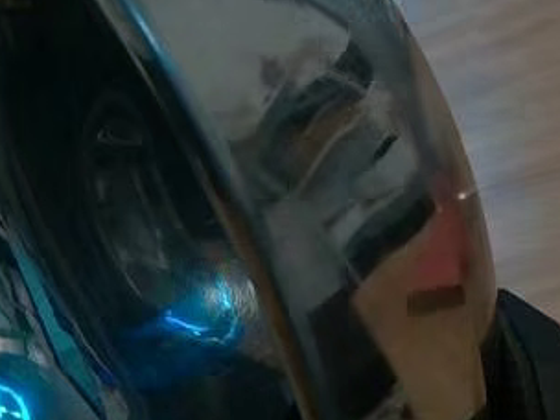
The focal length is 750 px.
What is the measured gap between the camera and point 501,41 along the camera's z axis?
1.420ft

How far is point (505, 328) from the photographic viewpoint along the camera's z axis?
0.267 ft

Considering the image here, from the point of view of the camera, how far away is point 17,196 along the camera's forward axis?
6.17 inches

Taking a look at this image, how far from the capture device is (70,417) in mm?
171

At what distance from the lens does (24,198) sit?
0.514ft

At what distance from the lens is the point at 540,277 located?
0.233 m

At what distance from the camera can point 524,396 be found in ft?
0.244

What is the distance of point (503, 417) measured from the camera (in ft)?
0.257
